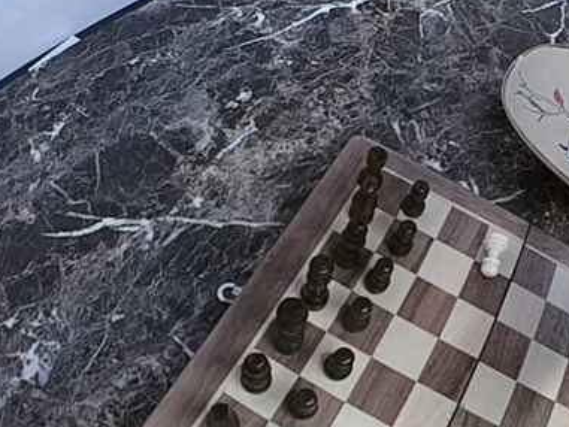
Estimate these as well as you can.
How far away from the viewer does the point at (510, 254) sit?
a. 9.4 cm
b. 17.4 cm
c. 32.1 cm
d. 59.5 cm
c

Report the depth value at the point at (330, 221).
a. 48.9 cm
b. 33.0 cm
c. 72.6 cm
b

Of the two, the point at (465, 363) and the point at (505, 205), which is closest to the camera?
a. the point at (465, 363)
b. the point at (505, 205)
a

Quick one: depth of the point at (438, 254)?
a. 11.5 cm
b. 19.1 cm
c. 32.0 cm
c

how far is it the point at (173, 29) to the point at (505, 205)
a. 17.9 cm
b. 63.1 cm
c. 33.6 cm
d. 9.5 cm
c

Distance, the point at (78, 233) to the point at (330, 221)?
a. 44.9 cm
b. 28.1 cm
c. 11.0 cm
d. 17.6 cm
d

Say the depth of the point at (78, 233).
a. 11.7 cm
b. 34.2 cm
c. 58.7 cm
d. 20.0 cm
b

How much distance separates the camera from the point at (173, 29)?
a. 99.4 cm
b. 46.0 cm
b

